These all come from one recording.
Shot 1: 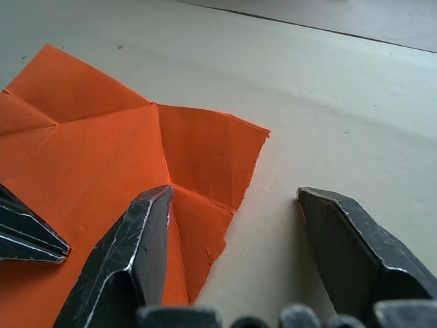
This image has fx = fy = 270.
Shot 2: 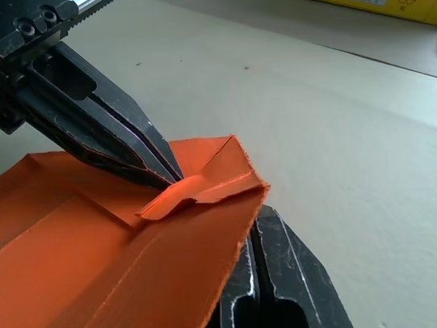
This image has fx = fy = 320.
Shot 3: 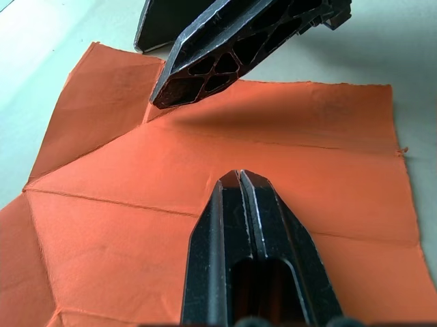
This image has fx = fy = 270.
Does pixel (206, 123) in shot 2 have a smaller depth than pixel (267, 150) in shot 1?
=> No
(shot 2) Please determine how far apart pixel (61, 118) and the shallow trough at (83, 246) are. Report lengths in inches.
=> Roughly 2.1 in
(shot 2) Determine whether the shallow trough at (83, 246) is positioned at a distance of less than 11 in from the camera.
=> Yes
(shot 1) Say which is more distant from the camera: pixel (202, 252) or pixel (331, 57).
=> Pixel (331, 57)
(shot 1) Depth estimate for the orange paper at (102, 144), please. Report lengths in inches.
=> Roughly 5.3 in
